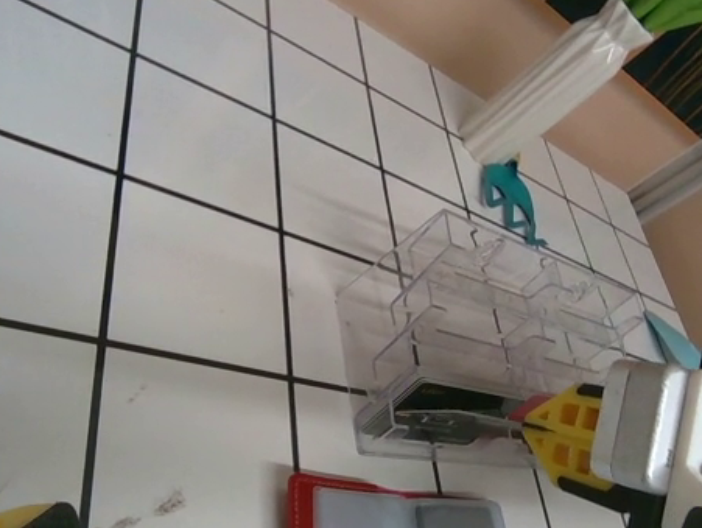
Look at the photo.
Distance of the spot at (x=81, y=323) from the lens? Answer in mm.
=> 275 millimetres.
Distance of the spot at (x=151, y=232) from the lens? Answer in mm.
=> 326 millimetres.
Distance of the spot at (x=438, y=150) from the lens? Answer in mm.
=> 575 millimetres.
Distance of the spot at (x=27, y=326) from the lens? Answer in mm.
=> 260 millimetres.
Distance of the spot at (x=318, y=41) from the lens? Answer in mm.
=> 540 millimetres.
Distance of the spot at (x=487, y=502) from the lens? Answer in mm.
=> 351 millimetres.
